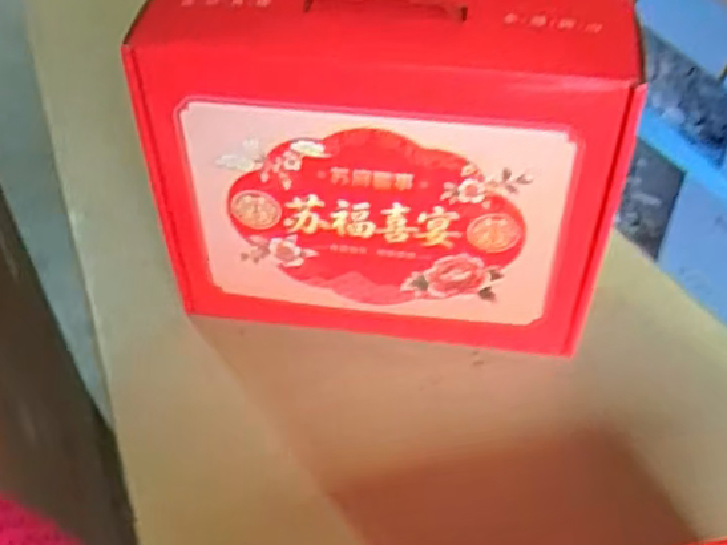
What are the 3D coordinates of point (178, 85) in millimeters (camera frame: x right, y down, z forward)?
(-125, -127, 584)

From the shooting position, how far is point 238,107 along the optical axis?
0.587 metres

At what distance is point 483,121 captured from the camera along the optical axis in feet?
1.858

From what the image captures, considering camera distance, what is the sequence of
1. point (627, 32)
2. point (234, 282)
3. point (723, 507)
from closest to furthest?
point (627, 32) → point (723, 507) → point (234, 282)

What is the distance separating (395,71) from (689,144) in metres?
0.310

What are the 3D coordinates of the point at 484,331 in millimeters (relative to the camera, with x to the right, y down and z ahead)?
(99, 48, 713)

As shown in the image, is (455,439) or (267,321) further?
(267,321)

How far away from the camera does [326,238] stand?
26.05 inches

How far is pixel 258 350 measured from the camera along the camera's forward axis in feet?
2.457

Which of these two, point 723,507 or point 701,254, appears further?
point 701,254

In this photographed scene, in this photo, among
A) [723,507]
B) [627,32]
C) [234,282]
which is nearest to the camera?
[627,32]

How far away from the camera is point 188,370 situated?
0.717 m

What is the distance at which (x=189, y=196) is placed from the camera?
65.8 cm

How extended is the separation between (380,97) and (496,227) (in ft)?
0.441

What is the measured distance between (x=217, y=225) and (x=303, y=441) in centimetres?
18.0

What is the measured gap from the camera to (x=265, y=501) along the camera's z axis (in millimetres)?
637

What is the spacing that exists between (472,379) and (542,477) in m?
0.098

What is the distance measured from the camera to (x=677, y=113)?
29.13 inches

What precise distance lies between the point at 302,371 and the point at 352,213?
6.02 inches

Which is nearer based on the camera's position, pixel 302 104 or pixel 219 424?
pixel 302 104

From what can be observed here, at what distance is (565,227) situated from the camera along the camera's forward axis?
2.052ft

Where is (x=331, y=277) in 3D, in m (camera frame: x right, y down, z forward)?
(-0.025, 0.004, 0.689)

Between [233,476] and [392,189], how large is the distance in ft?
0.800
